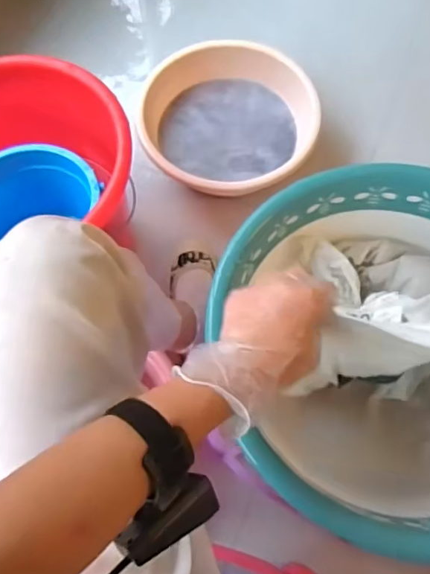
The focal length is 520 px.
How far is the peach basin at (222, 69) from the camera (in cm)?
96.9
